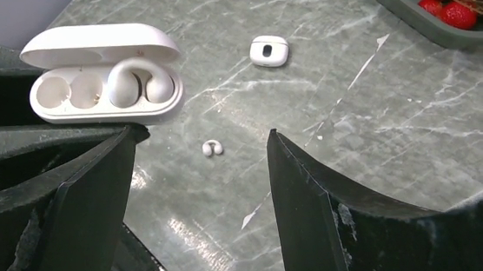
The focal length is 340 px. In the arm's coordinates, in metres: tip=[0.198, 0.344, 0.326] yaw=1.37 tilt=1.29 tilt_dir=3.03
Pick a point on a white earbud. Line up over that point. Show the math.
White earbud: at (122, 85)
Where the gripper would land: (280, 206)
Gap right in the image ≈ -0.025 m
Gap up in the image ≈ 0.017 m
Image right, in the arm's axes = (cos(yaw), sin(yaw)) = (cos(1.37), sin(1.37)) = (0.199, 0.980)
Image up, in the arm's axes = (-sin(yaw), cos(yaw)) = (-0.980, 0.199)
Move = gap right × image right + gap up × image up = -0.025 × (0.199, 0.980) + 0.017 × (-0.980, 0.199) = (-0.022, -0.021) m
New position = tip + move = (0.198, 0.344) + (-0.022, -0.021) = (0.176, 0.323) m
Length of the move = √((-0.022)² + (-0.021)²) = 0.030 m
Already lined up (within 0.02 m)? 0.030 ≥ 0.02, so no
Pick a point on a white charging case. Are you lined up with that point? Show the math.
White charging case: at (80, 55)
Where the gripper would land: (280, 206)
Gap right in the image ≈ -0.040 m
Gap up in the image ≈ 0.028 m
Image right, in the arm's axes = (cos(yaw), sin(yaw)) = (cos(1.37), sin(1.37)) = (0.199, 0.980)
Image up, in the arm's axes = (-sin(yaw), cos(yaw)) = (-0.980, 0.199)
Move = gap right × image right + gap up × image up = -0.040 × (0.199, 0.980) + 0.028 × (-0.980, 0.199) = (-0.035, -0.034) m
New position = tip + move = (0.198, 0.344) + (-0.035, -0.034) = (0.163, 0.310) m
Length of the move = √((-0.035)² + (-0.034)²) = 0.049 m
Lined up (within 0.02 m)? 0.049 ≥ 0.02, so no
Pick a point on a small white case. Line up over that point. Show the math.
Small white case: at (269, 49)
Where the gripper would land: (280, 206)
Gap right in the image ≈ 0.003 m
Gap up in the image ≈ 0.211 m
Image right, in the arm's axes = (cos(yaw), sin(yaw)) = (cos(1.37), sin(1.37)) = (0.199, 0.980)
Image up, in the arm's axes = (-sin(yaw), cos(yaw)) = (-0.980, 0.199)
Move = gap right × image right + gap up × image up = 0.003 × (0.199, 0.980) + 0.211 × (-0.980, 0.199) = (-0.206, 0.045) m
New position = tip + move = (0.198, 0.344) + (-0.206, 0.045) = (-0.008, 0.389) m
Length of the move = √((-0.206)² + 0.045²) = 0.211 m
Already lined up (within 0.02 m)? 0.211 ≥ 0.02, so no
